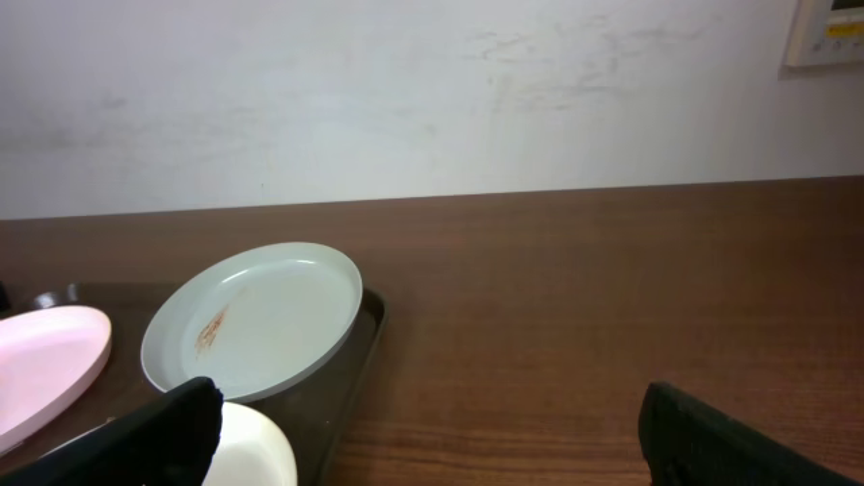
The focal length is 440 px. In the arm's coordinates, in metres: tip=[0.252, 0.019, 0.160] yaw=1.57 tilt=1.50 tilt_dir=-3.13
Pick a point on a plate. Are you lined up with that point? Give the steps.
Plate: at (250, 326)
Going straight down, the gripper lands: below the picture
Error right in the picture ~ -0.184 m
Error up in the picture ~ 0.246 m
Picture right, in the arm's axes = (cos(yaw), sin(yaw)) = (cos(1.57), sin(1.57)) = (0.001, 1.000)
Picture up, in the arm's axes = (-sin(yaw), cos(yaw)) = (-1.000, 0.001)
Move = error right * picture right + error up * picture up = -0.184 * (0.001, 1.000) + 0.246 * (-1.000, 0.001) = (-0.246, -0.184) m
Goal = tip + move = (0.252, 0.019) + (-0.246, -0.184) = (0.006, -0.165) m
Distance to move = sqrt((-0.246)**2 + (-0.184)**2) = 0.307 m
Lined up (within 0.02 m)? 0.307 >= 0.02, so no
